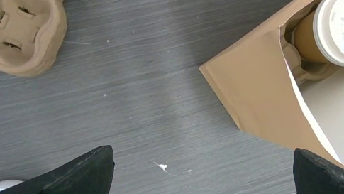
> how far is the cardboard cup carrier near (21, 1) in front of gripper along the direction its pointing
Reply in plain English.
Along where the gripper points, the separation between its tips and the cardboard cup carrier near (21, 1) is 24 cm.
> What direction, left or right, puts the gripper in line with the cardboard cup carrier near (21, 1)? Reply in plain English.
Relative to the gripper, the cardboard cup carrier near (21, 1) is on the left.
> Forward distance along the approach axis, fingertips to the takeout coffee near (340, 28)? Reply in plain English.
The approach depth from the fingertips to the takeout coffee near (340, 28) is about 22 cm.
